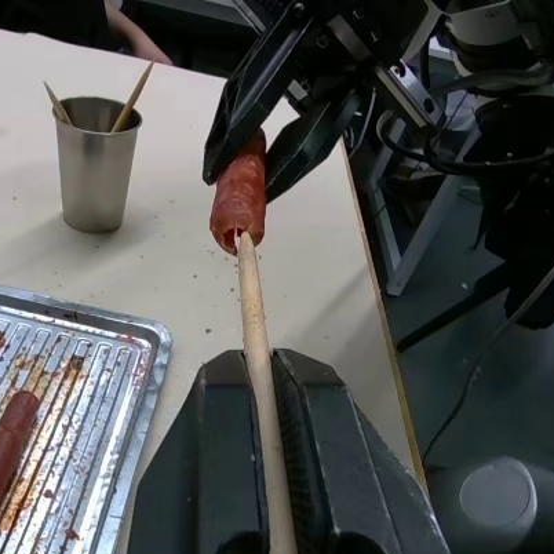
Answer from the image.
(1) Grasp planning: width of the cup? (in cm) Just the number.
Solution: 5.4
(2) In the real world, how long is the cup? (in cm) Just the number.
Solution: 10.1
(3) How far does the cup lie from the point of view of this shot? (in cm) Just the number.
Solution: 39.6
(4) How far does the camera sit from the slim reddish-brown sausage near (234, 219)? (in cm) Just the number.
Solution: 15.0
